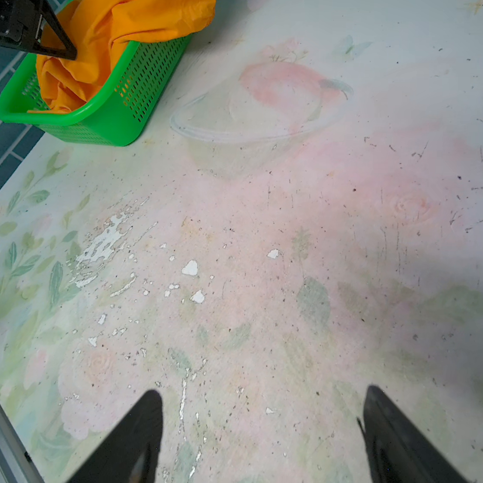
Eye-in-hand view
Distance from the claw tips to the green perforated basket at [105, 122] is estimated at seventeen inches.
